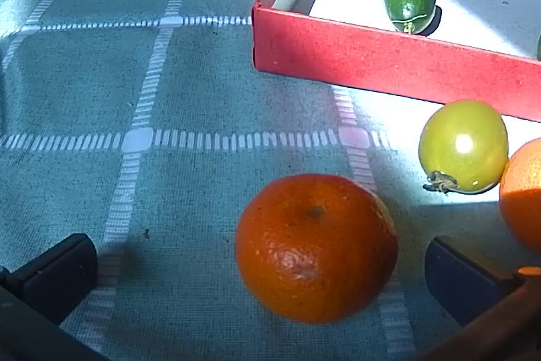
Hey, can you tell me if the dark orange mandarin located at (314, 241) is narrower than 60 millimetres? Return a boolean.
=> true
Someone wants to drag the dark orange mandarin located at (314, 241) to the green tomato located at (462, 151). Do they drag it right or left in the picture?
=> right
Should the dark orange mandarin located at (314, 241) go down or up in the frame in order to reach the green tomato located at (462, 151)?
=> up
